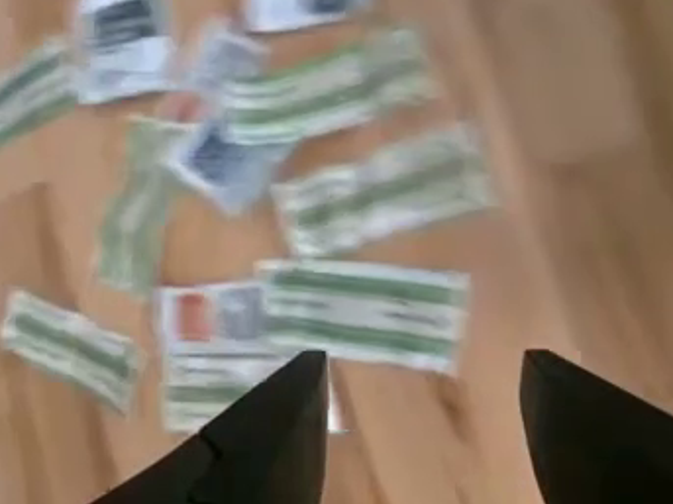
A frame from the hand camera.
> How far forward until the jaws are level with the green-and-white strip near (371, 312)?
5.3 in.
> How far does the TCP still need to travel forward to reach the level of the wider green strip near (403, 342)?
5.0 in.
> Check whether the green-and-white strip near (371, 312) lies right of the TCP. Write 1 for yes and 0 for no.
0
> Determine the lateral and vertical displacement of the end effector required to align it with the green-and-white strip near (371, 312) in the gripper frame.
0.4 in to the left / 2.0 in down.
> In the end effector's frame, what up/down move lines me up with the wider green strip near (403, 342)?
2.4 in down.
